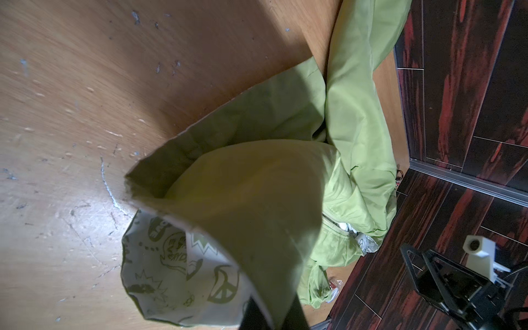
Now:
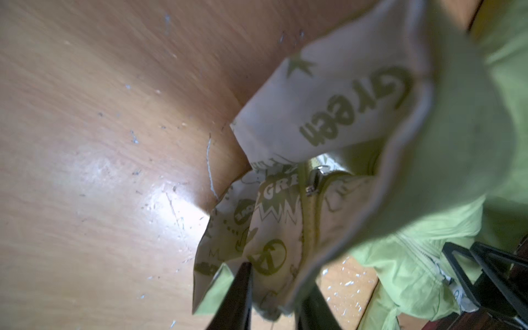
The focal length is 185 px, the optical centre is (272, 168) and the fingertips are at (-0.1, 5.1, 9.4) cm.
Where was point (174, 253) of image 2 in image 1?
[87, 270]
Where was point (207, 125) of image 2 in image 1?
[96, 151]
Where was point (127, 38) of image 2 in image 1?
out of view
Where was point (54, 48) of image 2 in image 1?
out of view
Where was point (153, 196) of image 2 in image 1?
[48, 224]
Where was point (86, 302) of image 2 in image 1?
out of view
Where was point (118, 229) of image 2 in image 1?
[11, 263]
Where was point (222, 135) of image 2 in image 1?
[115, 157]
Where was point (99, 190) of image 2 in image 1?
out of view
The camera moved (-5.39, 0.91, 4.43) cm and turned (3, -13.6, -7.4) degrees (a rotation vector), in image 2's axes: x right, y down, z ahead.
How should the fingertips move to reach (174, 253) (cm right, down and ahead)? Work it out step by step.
Same point in image 1: (87, 270)
Lens distortion: small
Without the rotation = (87, 270) rotated by (-3, 13.6, 7.4) degrees = (146, 245)
Disparity in x = 146 - 174 = -28 px
Pixels from centre = 146 - 272 = -126 px
Depth = (focal length × move right - pixels from centre × move ahead) / disparity = (185 × (-5.39) - (-126) × 4.43) / (-28) = (-997.15 - (-558.18)) / (-28) = -438.97 / (-28) = 15.7 cm
Right of the camera ≈ -8.4 cm
Down from the camera ≈ 6.8 cm
From the fingertips = (right, down, depth) - fingertips = (-8.4, 6.8, 15.7) - (-0.1, 5.1, 9.4) = (-8.3, 1.7, 6.3) cm
Between the fingers? no
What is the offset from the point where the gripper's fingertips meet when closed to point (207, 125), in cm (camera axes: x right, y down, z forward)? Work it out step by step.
Same point in image 1: (96, 151)
Lens distortion: small
Without the rotation = (96, 151) rotated by (-3, 13.6, 7.4) degrees = (168, 146)
Disparity in x = 168 - 207 = -39 px
Pixels from centre = 168 - 272 = -104 px
Depth = (focal length × move right - pixels from centre × move ahead) / disparity = (185 × (-5.39) - (-104) × 4.43) / (-39) = (-997.15 - (-460.72)) / (-39) = -536.43 / (-39) = 13.8 cm
Right of the camera ≈ -4.8 cm
Down from the camera ≈ -3.0 cm
From the fingertips = (right, down, depth) - fingertips = (-4.8, -3.0, 13.8) - (-0.1, 5.1, 9.4) = (-4.7, -8.1, 4.4) cm
Between the fingers? no
